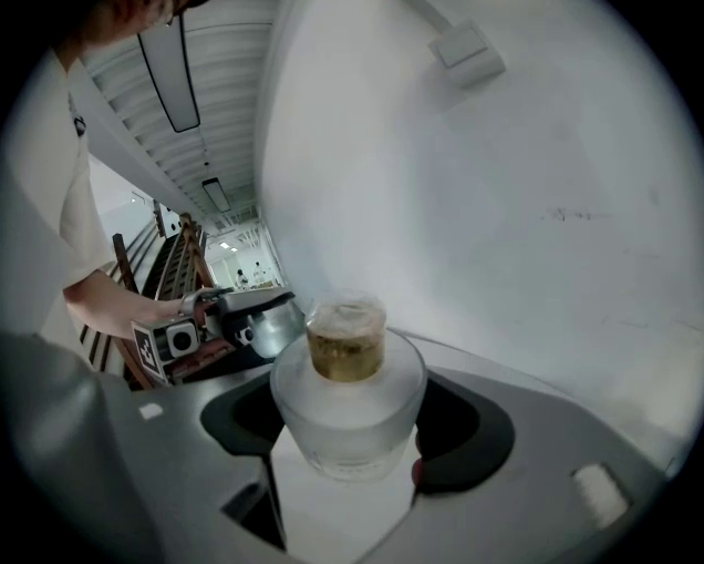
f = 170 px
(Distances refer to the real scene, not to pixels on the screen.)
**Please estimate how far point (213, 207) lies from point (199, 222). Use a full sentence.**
The estimated distance from point (199, 222) to point (213, 207) is 0.52 meters.

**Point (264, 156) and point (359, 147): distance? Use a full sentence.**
Measured point to point, point (264, 156) and point (359, 147) are 1.50 meters apart.

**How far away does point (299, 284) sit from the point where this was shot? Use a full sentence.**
Measured from the camera, point (299, 284) is 2.06 meters away.

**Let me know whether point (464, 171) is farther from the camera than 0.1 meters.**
yes

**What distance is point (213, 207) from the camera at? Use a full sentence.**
Point (213, 207) appears at a camera distance of 2.54 meters.

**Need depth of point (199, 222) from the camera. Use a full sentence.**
Judging by eye, point (199, 222) is 2.66 meters from the camera.

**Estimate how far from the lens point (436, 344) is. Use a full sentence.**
The depth of point (436, 344) is 0.42 meters.

